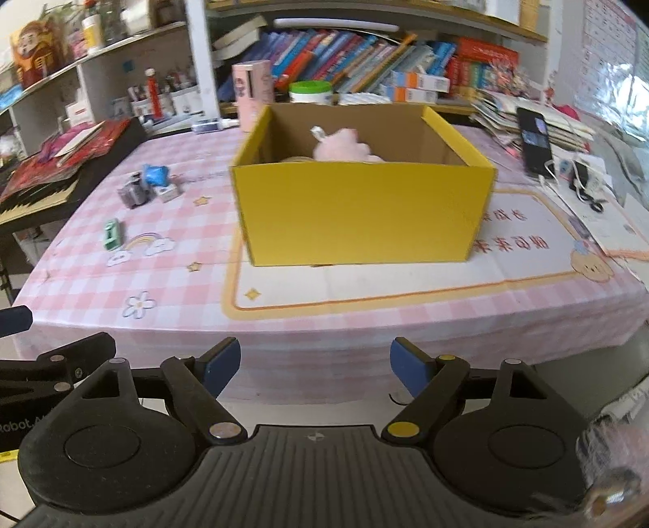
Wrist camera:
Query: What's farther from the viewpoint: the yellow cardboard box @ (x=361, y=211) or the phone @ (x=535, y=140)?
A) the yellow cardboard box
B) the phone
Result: B
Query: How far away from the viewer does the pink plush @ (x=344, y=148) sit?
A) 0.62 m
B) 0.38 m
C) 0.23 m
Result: B
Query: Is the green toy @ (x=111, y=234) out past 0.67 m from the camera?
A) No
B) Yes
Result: A
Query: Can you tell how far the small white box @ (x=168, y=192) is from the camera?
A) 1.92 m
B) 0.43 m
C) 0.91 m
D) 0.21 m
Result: B
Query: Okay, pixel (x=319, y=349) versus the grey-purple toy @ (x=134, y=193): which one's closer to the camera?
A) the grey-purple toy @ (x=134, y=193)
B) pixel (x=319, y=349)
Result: B
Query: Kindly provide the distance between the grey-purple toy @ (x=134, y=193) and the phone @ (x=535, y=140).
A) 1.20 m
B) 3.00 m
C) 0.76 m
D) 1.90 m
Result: C
